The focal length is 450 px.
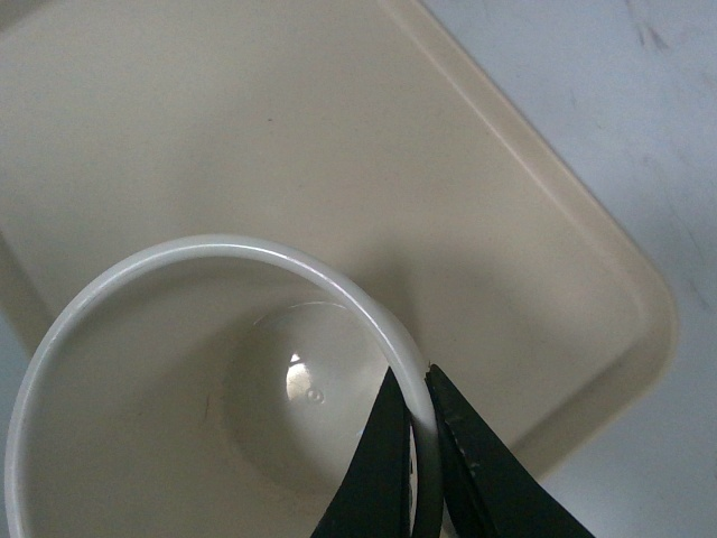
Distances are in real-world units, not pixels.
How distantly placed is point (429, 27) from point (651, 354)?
0.171 metres

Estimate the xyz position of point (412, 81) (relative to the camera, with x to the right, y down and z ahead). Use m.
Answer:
(0.025, -0.089, 0.205)

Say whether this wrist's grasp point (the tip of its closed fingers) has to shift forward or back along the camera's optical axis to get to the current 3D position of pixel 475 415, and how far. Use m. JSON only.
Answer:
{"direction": "back", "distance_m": 0.020}

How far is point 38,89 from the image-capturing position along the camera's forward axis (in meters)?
0.209

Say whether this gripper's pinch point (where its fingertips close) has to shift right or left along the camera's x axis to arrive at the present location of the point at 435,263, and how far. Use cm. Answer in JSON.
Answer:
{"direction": "right", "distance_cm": 2.5}

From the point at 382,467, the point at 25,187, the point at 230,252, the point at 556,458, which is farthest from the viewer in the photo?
the point at 25,187

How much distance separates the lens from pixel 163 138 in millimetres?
203

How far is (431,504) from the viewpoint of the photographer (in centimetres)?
7.9

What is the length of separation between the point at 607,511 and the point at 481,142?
0.161m

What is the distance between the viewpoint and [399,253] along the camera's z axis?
0.628ft

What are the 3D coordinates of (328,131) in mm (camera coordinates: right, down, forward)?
(-14, -65, 202)

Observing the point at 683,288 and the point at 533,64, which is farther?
the point at 533,64

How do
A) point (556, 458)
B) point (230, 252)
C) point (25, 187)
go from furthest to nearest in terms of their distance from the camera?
point (25, 187) > point (556, 458) > point (230, 252)

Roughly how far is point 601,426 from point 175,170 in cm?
21.2

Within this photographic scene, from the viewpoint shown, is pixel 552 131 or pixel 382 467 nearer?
pixel 382 467

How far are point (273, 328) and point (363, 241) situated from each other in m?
0.053

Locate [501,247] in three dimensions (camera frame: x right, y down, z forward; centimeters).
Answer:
(6.1, -1.2, 19.1)

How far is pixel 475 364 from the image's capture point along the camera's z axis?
18.3 centimetres

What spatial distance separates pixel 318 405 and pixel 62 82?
193 mm

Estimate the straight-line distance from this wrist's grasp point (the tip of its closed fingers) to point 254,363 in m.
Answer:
0.086

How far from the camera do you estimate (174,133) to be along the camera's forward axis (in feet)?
0.667

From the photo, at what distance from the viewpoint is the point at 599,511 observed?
17.5 cm

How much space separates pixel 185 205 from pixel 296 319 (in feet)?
0.242

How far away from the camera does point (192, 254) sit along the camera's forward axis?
0.094 m

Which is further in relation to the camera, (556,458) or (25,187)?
(25,187)

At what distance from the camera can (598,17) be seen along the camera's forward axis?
0.213m

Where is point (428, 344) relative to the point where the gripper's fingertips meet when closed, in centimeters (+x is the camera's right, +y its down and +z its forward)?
(2.1, 0.7, 8.4)
